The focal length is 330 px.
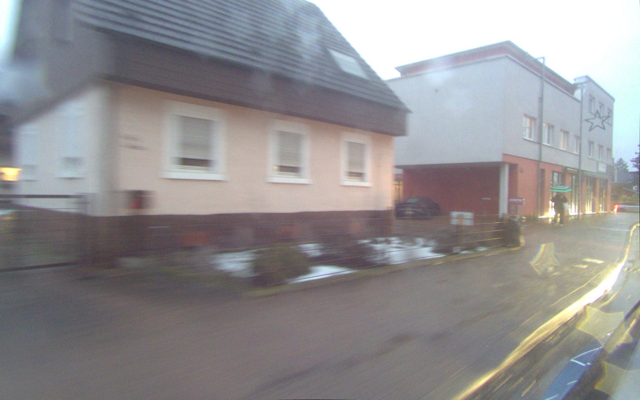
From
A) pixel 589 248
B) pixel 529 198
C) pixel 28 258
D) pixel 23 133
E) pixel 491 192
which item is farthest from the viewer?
pixel 491 192

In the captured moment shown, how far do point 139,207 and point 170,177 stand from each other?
0.87m

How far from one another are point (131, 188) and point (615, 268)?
9.92 meters

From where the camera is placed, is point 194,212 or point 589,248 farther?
point 589,248

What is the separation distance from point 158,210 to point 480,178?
1899cm

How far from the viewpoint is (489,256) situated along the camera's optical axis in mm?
7516

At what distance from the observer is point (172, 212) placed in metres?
7.17

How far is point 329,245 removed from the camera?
21.8 feet

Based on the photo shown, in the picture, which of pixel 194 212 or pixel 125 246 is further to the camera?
pixel 194 212

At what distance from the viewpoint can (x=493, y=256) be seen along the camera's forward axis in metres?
7.50

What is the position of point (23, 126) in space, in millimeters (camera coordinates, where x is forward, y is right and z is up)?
(10647, -9408, 2160)

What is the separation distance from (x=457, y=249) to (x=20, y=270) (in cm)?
895

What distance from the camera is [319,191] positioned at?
31.7 feet

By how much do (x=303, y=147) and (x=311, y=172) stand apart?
69 centimetres

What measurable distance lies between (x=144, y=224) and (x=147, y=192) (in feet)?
2.05

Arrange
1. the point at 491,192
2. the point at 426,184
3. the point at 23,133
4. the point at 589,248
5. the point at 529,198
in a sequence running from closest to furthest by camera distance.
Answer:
the point at 589,248 < the point at 23,133 < the point at 529,198 < the point at 491,192 < the point at 426,184

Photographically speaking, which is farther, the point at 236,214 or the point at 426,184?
the point at 426,184

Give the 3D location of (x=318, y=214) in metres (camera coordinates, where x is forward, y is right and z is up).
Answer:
(9.57, 0.07, -0.51)

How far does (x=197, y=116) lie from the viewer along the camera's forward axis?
7.51 meters

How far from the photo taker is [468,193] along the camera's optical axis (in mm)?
20757

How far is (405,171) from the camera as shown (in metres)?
23.3

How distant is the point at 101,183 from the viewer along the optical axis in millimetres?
6366

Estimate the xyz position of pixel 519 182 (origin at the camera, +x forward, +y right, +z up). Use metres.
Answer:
(17.94, 11.05, 0.73)
